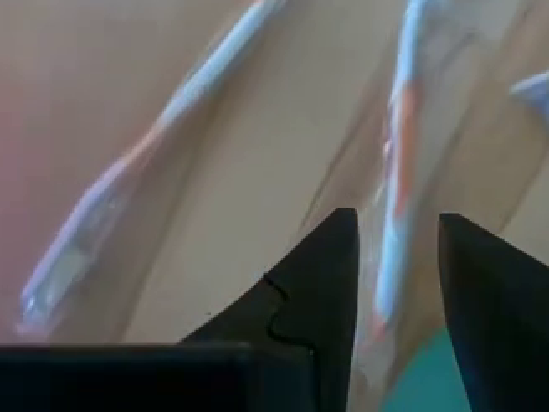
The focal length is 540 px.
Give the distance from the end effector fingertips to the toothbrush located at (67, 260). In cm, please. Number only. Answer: 18.9
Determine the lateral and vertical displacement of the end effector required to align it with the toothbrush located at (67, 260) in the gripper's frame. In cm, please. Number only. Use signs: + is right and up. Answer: -13.5, -7.6
